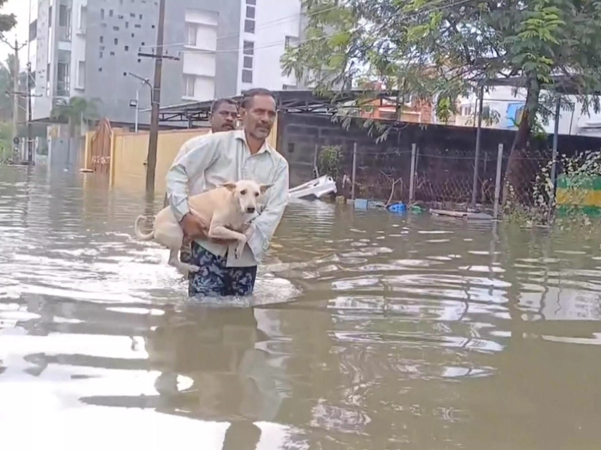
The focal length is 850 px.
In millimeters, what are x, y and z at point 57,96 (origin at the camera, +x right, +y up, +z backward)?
(-14158, 7527, -49240)

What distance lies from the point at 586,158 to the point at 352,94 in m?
5.71

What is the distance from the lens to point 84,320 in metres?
4.95

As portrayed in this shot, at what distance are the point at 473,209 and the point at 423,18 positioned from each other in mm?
3761

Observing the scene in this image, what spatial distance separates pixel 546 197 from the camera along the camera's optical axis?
15.6m

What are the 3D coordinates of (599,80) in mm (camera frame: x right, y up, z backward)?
(5035, 2439, -14610)

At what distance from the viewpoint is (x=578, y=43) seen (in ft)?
46.5

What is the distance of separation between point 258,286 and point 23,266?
206cm

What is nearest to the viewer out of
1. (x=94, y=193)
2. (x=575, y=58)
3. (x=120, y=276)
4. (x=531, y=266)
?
(x=120, y=276)

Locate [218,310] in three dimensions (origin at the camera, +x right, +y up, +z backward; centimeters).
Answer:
(-52, -54, -537)

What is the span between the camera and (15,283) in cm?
612

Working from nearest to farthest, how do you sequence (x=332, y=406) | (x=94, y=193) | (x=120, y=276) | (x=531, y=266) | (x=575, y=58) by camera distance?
(x=332, y=406) < (x=120, y=276) < (x=531, y=266) < (x=575, y=58) < (x=94, y=193)

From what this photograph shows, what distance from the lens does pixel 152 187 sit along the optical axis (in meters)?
23.4

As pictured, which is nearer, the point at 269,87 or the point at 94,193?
the point at 94,193

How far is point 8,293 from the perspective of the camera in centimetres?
569

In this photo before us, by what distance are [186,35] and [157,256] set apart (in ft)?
130

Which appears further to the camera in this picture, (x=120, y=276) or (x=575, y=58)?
(x=575, y=58)

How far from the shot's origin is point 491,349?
4.66 metres

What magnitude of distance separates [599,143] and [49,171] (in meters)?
22.3

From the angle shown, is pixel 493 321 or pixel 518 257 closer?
pixel 493 321

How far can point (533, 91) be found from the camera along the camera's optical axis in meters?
15.0

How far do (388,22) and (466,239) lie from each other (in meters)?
7.34

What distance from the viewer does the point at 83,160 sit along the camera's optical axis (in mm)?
45866
